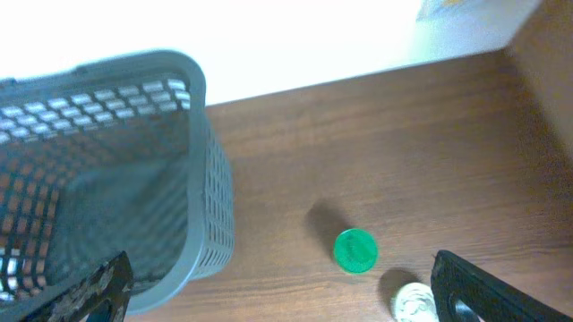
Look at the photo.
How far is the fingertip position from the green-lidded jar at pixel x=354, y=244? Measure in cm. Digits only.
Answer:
37.2
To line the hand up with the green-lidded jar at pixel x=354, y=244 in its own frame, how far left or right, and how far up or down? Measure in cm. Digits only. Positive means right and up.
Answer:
(10.5, -22.7)
